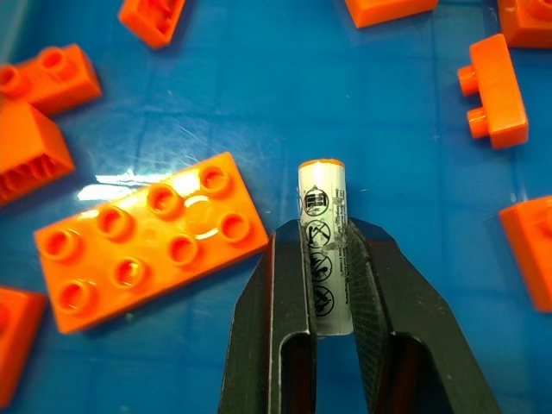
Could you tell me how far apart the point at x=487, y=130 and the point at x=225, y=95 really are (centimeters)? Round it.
9 cm

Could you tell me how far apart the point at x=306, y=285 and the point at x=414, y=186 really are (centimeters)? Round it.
7 cm

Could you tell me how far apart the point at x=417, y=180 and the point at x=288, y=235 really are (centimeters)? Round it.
6 cm

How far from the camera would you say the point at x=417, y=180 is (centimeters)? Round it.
12 cm

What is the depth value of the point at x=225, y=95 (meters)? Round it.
0.13 m

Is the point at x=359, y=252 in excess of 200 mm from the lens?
no

